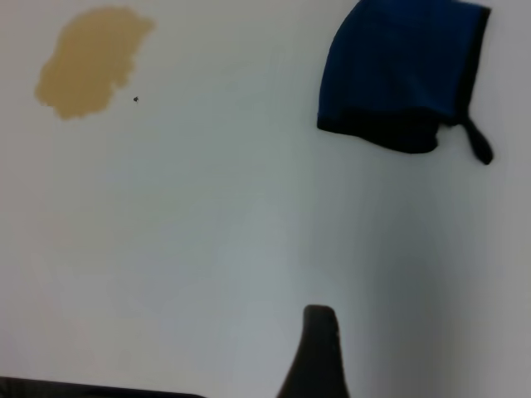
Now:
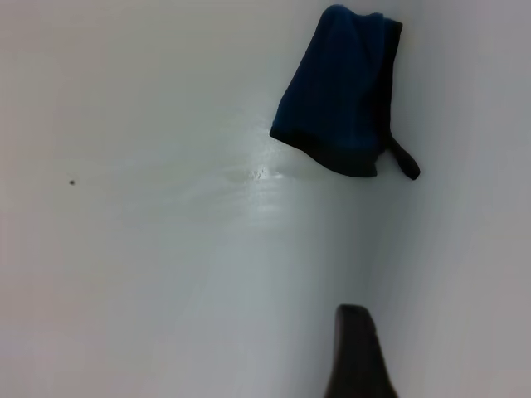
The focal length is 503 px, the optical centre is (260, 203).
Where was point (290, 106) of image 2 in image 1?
[361, 13]
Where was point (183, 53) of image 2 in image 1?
out of view
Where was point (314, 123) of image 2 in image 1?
[385, 29]
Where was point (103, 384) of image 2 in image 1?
[159, 319]
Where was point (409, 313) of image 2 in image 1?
[497, 231]
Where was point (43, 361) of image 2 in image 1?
[96, 293]
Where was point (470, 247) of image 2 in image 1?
out of view
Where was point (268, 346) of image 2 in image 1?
[341, 272]
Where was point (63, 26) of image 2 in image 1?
out of view
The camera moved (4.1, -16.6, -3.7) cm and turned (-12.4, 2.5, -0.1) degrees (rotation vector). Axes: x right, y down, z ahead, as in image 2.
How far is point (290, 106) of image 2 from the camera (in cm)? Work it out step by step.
Match in image 1: (361, 13)
Lens distortion: small
Without the rotation = (361, 13) rotated by (12.4, -2.5, 0.1) degrees = (349, -122)
Disparity in y = -122 - 106 = -228 px
Pixels from centre = -122 - 203 = -325 px
Depth = (focal length * move down - pixels from centre * move ahead) / disparity = (503 * (-16.6) - (-325) * (-3.7)) / (-228) = (-8349.8 - 1202.5) / (-228) = -9552.3 / (-228) = 41.9 cm
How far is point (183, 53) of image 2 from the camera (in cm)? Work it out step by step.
Match in image 1: out of view, so can't triangulate
Depth by eye ~ 42.8 cm
